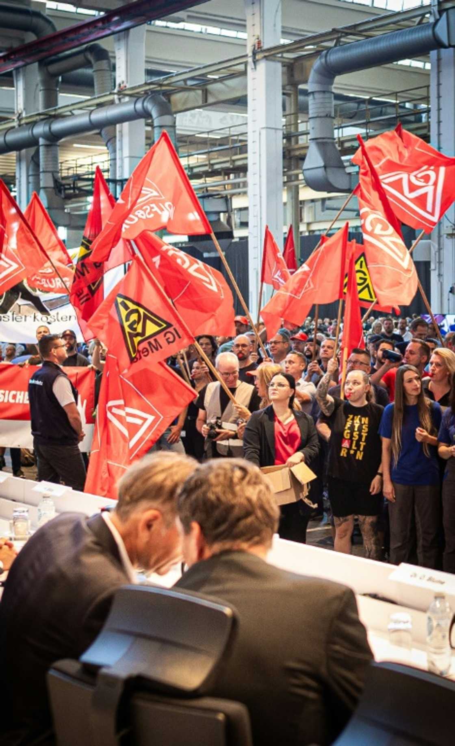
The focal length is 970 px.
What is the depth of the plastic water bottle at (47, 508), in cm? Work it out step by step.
Edge pixels: (43, 494), (43, 525)
Actual span: about 18.2 cm
Apparent span = 525 - 494 = 31 px
Distance from the camera = focal length * actual span / apparent span = 970 * 18.2 / 31 = 569.5 cm
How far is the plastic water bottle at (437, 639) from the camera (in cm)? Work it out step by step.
Edge pixels: (439, 592), (440, 675)
Actual span: about 31.3 cm
Apparent span = sqrt((440 - 439)^2 + (675 - 592)^2) = 83 px
Distance from the camera = focal length * actual span / apparent span = 970 * 31.3 / 83 = 365.8 cm
